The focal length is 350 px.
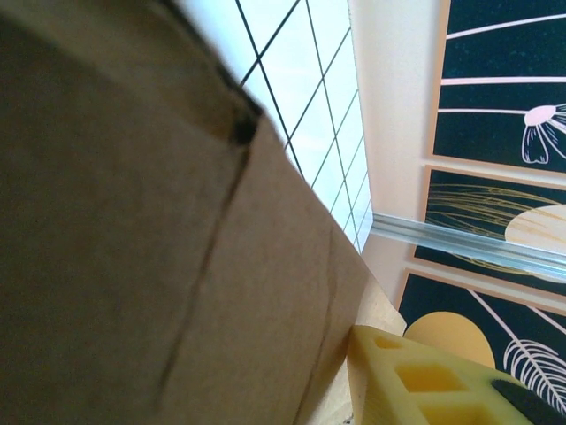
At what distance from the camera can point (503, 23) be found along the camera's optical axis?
413 mm

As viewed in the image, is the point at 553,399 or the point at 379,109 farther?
the point at 553,399

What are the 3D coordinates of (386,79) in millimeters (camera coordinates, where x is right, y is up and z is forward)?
(164, 210, 541)

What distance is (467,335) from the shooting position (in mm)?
738

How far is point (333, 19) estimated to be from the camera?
401mm

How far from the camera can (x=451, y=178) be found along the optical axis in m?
0.675

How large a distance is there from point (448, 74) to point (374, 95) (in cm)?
11.7

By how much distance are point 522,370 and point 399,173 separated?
1.493 feet

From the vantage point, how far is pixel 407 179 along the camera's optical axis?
28.78 inches

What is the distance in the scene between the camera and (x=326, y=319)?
62mm

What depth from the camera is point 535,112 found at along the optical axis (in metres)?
0.490

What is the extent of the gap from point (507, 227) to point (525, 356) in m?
0.260

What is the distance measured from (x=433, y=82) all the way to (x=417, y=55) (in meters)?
0.052

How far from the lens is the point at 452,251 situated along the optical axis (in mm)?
825

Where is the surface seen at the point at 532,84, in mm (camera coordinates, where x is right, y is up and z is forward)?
(333, 172, 459)

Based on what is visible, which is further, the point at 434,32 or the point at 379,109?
the point at 379,109

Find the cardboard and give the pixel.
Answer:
[158, 231]

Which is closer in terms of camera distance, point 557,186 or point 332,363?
point 332,363
